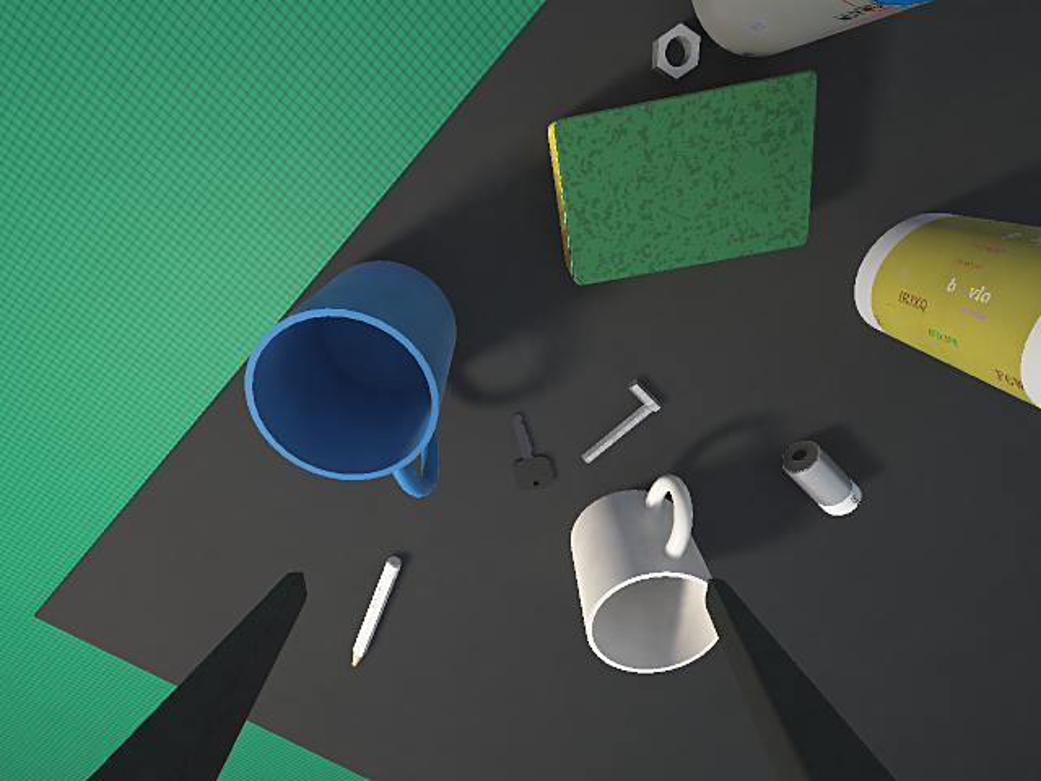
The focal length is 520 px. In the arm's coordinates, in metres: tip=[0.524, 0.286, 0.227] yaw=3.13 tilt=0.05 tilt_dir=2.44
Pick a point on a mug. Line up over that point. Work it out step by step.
Mug: pixel (358, 376)
Going straight down, the gripper lands at: (503, 331)
Error right in the picture ≈ -0.088 m
Error up in the picture ≈ -0.028 m
Picture right, in the arm's axes = (cos(yaw), sin(yaw)) = (cos(3.13), sin(3.13)) = (-1.000, 0.012)
Picture up, in the arm's axes = (-sin(yaw), cos(yaw)) = (-0.012, -1.000)
Move = error right × picture right + error up × picture up = -0.088 × (-1.000, 0.012) + (-0.028) × (-0.012, -1.000) = (0.088, 0.027) m
New position = tip + move = (0.524, 0.286) + (0.088, 0.027) = (0.612, 0.313) m
Length of the move = √(0.088² + 0.027²) = 0.092 m
Lined up before moving (within 0.02 m)? 0.092 ≥ 0.02, so no
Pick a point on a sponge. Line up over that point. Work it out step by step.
Sponge: pixel (685, 178)
Going straight down, the gripper lands at: (503, 331)
Error right in the picture ≈ 0.083 m
Error up in the picture ≈ 0.087 m
Picture right, in the arm's axes = (cos(yaw), sin(yaw)) = (cos(3.13), sin(3.13)) = (-1.000, 0.012)
Picture up, in the arm's axes = (-sin(yaw), cos(yaw)) = (-0.012, -1.000)
Move = error right × picture right + error up × picture up = 0.083 × (-1.000, 0.012) + 0.087 × (-0.012, -1.000) = (-0.084, -0.086) m
New position = tip + move = (0.524, 0.286) + (-0.084, -0.086) = (0.440, 0.200) m
Length of the move = √((-0.084)² + (-0.086)²) = 0.120 m
Lined up before moving (within 0.02 m)? 0.120 ≥ 0.02, so no
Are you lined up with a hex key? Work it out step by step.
Hex key: pixel (628, 423)
Going straight down, the gripper lands at: (503, 331)
Error right in the picture ≈ 0.080 m
Error up in the picture ≈ -0.059 m
Picture right, in the arm's axes = (cos(yaw), sin(yaw)) = (cos(3.13), sin(3.13)) = (-1.000, 0.012)
Picture up, in the arm's axes = (-sin(yaw), cos(yaw)) = (-0.012, -1.000)
Move = error right × picture right + error up × picture up = 0.080 × (-1.000, 0.012) + (-0.059) × (-0.012, -1.000) = (-0.079, 0.060) m
New position = tip + move = (0.524, 0.286) + (-0.079, 0.060) = (0.445, 0.346) m
Length of the move = √((-0.079)² + 0.060²) = 0.099 m
Lined up (within 0.02 m)? 0.099 ≥ 0.02, so no
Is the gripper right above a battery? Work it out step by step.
Battery: pixel (820, 477)
Going straight down, the gripper lands at: (503, 331)
Error right in the picture ≈ 0.200 m
Error up in the picture ≈ -0.088 m
Picture right, in the arm's axes = (cos(yaw), sin(yaw)) = (cos(3.13), sin(3.13)) = (-1.000, 0.012)
Picture up, in the arm's axes = (-sin(yaw), cos(yaw)) = (-0.012, -1.000)
Move = error right × picture right + error up × picture up = 0.200 × (-1.000, 0.012) + (-0.088) × (-0.012, -1.000) = (-0.199, 0.090) m
New position = tip + move = (0.524, 0.286) + (-0.199, 0.090) = (0.325, 0.376) m
Length of the move = √((-0.199)² + 0.090²) = 0.218 m
Lined up (within 0.02 m)? 0.218 ≥ 0.02, so no
